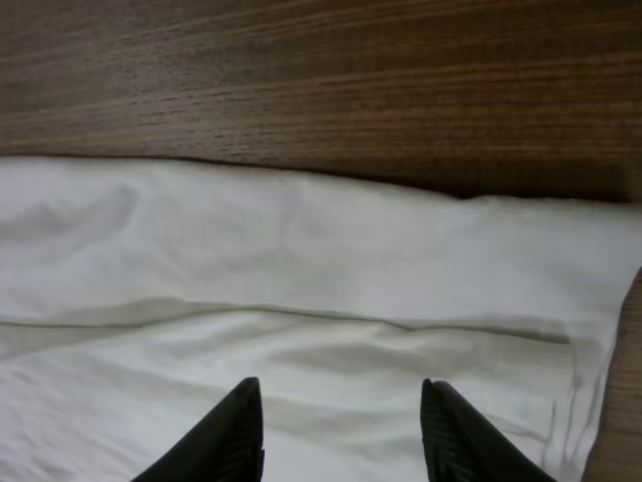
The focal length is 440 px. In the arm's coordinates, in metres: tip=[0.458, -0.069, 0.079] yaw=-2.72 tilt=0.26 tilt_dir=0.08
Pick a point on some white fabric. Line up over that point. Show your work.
White fabric: at (143, 280)
Going straight down, the gripper lands at: (405, 255)
Gap right in the picture ≈ -0.132 m
Gap up in the picture ≈ -0.028 m
Picture right, in the arm's axes = (cos(yaw), sin(yaw)) = (cos(-2.72), sin(-2.72)) = (-0.912, -0.409)
Picture up, in the arm's axes = (-sin(yaw), cos(yaw)) = (0.409, -0.912)
Move = gap right × picture right + gap up × picture up = -0.132 × (-0.912, -0.409) + (-0.028) × (0.409, -0.912) = (0.109, 0.080) m
Target = tip + move = (0.458, -0.069) + (0.109, 0.080) = (0.567, 0.011) m
Distance to move = √(0.109² + 0.080²) = 0.135 m
Lined up before the move (within 0.02 m)? 0.135 ≥ 0.02, so no
